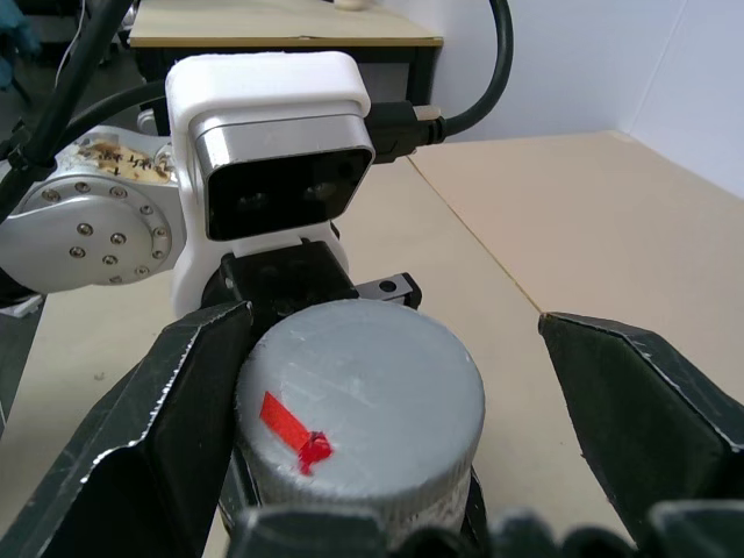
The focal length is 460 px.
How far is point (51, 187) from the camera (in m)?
0.163
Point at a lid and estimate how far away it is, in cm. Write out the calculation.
Location: (359, 401)
Edge pixels: (235, 390), (478, 442)
Apparent size = √((478 − 235)² + (442 − 390)²) = 249 px
Actual size ≈ 4.4 cm
Distance from the camera = focal length × actual size / apparent size = 460 × 4.4 / 249 = 8.1 cm
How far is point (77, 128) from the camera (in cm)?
14.3
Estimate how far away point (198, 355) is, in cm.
6.9
